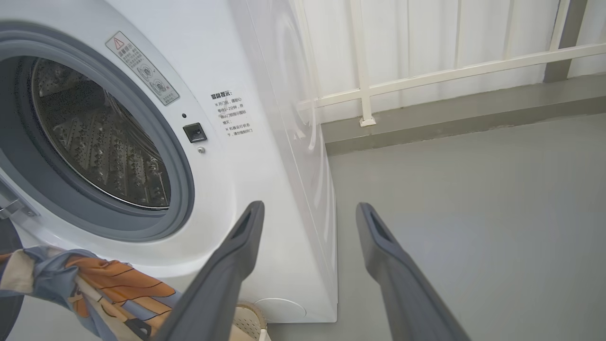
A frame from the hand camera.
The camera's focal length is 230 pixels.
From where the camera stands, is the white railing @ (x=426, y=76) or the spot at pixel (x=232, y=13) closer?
I'd say the spot at pixel (x=232, y=13).
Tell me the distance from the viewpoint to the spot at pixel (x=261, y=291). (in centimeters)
Roughly 37.3 cm from the viewpoint.
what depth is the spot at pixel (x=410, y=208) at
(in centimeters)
Looks like 60.4 cm.
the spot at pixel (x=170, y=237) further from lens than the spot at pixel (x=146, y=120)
Yes.
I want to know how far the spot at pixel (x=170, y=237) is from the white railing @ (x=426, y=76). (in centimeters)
Somewhere around 87.9 cm.
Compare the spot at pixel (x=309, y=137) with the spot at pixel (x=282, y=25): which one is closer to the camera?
Should be the spot at pixel (x=282, y=25).
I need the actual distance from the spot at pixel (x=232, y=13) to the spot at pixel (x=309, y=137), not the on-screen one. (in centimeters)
~24.0 cm
